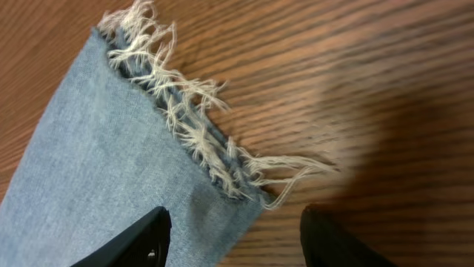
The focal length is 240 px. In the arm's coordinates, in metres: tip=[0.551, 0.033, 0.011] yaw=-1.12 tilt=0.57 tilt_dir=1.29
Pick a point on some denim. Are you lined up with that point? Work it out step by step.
Denim: pixel (107, 167)
Where the gripper would land: (250, 207)
Gap right in the image ≈ -0.095 m
Gap up in the image ≈ 0.010 m
Image right, in the arm's axes = (cos(yaw), sin(yaw)) = (cos(-1.12), sin(-1.12)) = (0.436, -0.900)
Image up, in the arm's axes = (-sin(yaw), cos(yaw)) = (0.900, 0.436)
Move = gap right · image right + gap up · image up = -0.095 · (0.436, -0.900) + 0.010 · (0.900, 0.436) = (-0.032, 0.090) m
New position = tip + move = (0.551, 0.033) + (-0.032, 0.090) = (0.519, 0.123) m
Distance to move = √((-0.032)² + 0.090²) = 0.096 m
Lined up (within 0.02 m)? 0.096 ≥ 0.02, so no
